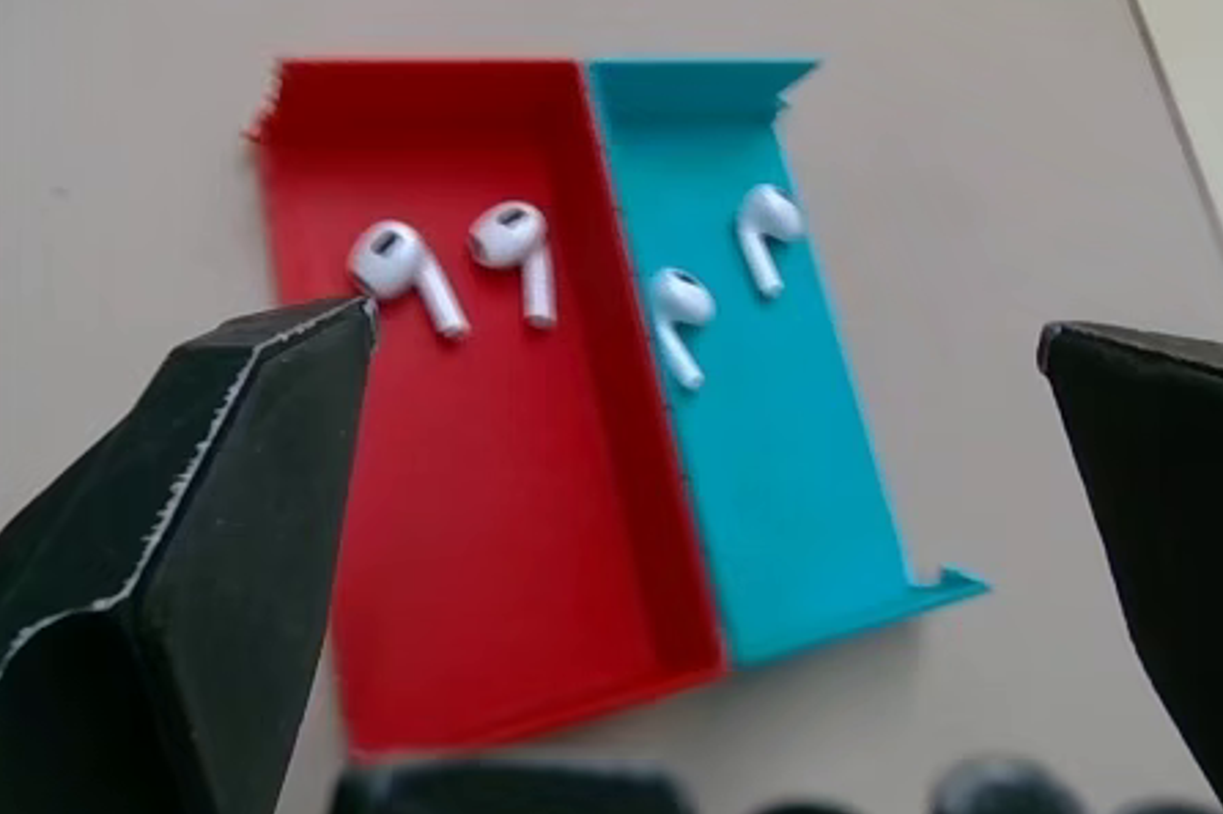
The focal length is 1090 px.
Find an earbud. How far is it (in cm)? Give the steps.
Pixel: (390, 256)
Opposite edges: (364, 233), (462, 332)
Size in pixels = √((462 - 364)² + (332 - 233)²) = 139 px
True size ≈ 3.1 cm
Distance from the camera = focal length · true size / size in pixels = 1090 · 3.1 / 139 = 24.3 cm
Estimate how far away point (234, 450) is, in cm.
6.8
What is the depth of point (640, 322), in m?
0.247
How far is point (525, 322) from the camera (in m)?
0.262
